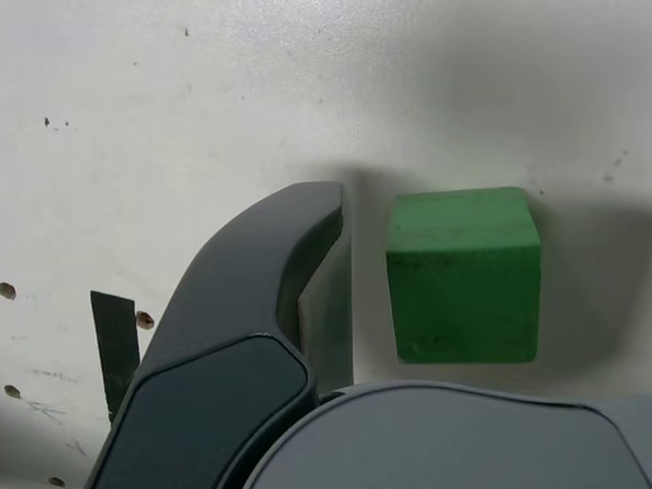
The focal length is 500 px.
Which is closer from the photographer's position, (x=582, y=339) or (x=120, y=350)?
(x=582, y=339)

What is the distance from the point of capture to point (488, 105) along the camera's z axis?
0.145 metres

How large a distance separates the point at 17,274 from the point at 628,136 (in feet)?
0.769

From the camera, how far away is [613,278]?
0.535 feet

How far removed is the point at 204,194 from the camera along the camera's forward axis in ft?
0.582

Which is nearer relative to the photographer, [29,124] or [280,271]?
[280,271]

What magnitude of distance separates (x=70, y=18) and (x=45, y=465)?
24.5cm

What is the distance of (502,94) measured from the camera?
143mm

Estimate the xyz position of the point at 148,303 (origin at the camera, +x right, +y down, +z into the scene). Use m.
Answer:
(-0.074, 0.025, 0.207)

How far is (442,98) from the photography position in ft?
0.480

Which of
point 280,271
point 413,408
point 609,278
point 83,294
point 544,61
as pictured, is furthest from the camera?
point 83,294

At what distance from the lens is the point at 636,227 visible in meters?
0.154

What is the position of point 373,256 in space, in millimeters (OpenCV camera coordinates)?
(17, 4, 176)

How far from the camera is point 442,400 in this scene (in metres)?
0.061

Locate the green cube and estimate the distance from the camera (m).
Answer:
(464, 275), 0.122 m

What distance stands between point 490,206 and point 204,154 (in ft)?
0.312

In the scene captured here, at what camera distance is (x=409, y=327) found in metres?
0.131

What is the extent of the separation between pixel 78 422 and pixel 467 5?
0.258m
